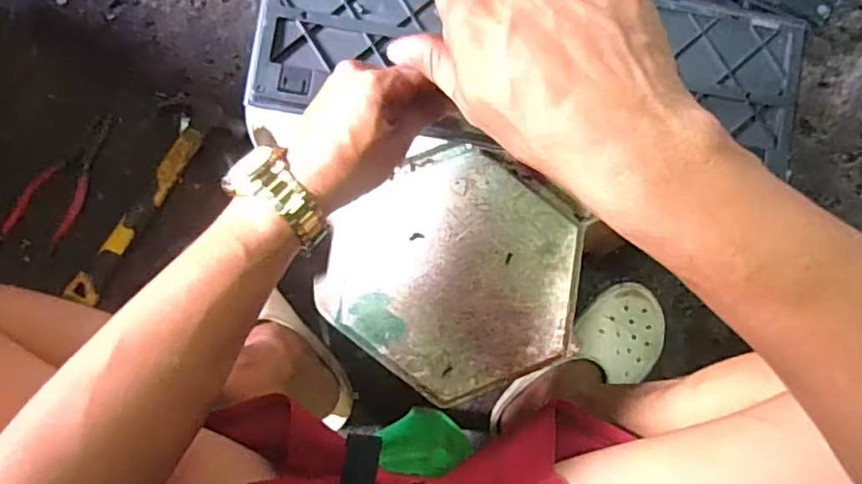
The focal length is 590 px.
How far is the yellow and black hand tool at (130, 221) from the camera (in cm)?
68.1
